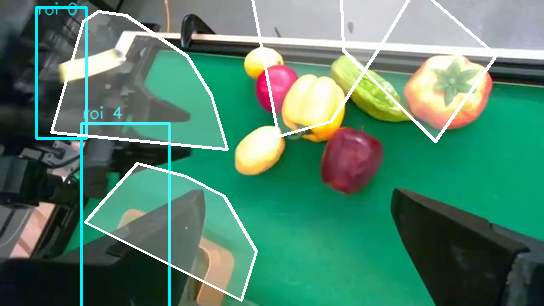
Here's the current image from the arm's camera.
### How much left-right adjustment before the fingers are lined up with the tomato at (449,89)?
Right: 16.6 centimeters.

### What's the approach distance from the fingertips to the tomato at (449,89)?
Roughly 19.3 centimeters.

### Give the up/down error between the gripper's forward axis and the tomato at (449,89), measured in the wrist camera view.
Up: 1.9 centimeters.

